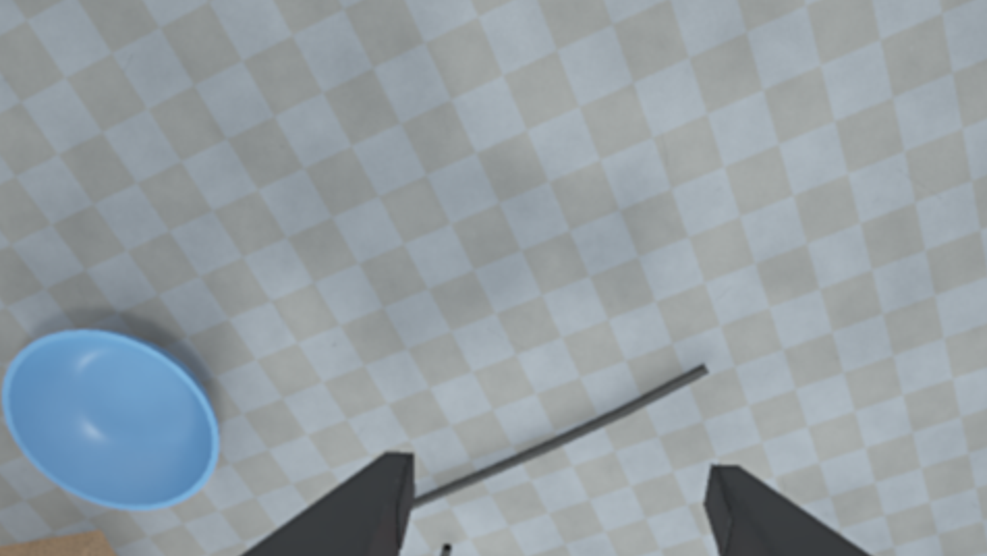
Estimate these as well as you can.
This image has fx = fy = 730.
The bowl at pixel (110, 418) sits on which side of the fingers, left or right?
left
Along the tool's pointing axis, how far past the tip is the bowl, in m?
0.179 m
